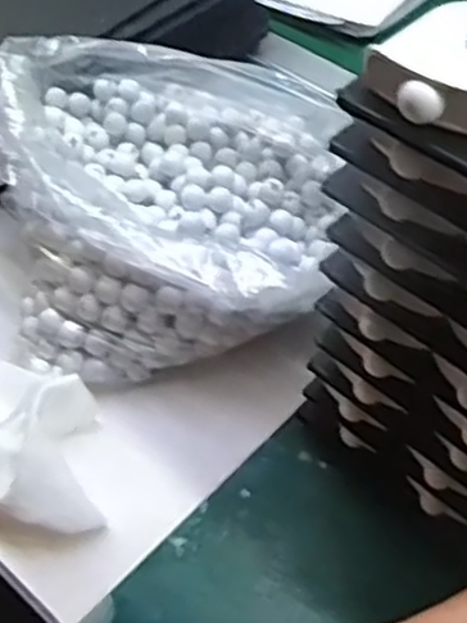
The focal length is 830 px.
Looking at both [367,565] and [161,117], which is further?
[161,117]

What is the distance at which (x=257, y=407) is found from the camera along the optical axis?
1.683 feet

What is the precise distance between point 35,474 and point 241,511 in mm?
116

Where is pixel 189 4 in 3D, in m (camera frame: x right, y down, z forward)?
(-0.036, -0.251, 0.688)

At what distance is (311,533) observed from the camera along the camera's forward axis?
18.15 inches

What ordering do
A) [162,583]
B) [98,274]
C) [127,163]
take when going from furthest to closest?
[127,163], [98,274], [162,583]

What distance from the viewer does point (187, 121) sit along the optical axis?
594mm

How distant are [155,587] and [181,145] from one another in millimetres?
305

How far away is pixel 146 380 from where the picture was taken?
0.52m

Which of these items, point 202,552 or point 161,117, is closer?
point 202,552

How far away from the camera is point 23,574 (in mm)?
444

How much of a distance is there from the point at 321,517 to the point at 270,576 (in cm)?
4.7

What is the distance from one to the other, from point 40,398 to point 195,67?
0.783 feet

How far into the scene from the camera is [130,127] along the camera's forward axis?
0.60 metres

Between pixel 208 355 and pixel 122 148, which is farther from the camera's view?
pixel 122 148

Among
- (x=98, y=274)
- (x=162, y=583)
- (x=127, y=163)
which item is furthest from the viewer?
(x=127, y=163)

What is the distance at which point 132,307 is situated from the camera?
0.49 meters

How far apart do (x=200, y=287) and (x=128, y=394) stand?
0.296 ft

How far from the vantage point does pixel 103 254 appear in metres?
0.48

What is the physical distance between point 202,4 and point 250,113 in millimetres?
162

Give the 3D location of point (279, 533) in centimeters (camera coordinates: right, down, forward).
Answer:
(2.5, 12.4, 45.9)

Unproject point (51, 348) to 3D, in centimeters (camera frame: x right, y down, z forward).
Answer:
(-11.1, 2.3, 50.6)

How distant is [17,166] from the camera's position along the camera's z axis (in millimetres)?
510
